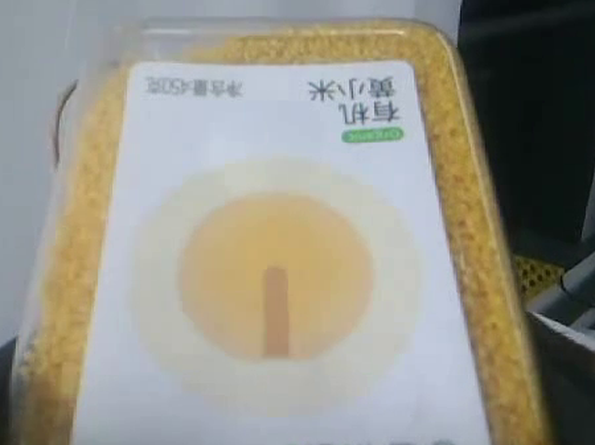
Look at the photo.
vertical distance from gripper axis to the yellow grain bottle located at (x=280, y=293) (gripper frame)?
Offset is 2.7cm up.
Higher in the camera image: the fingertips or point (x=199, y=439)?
In the camera image, the fingertips appear higher than point (x=199, y=439).
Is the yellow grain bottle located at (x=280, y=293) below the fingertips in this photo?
No.
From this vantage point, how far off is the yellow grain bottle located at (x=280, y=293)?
Somewhere near 9.2cm.
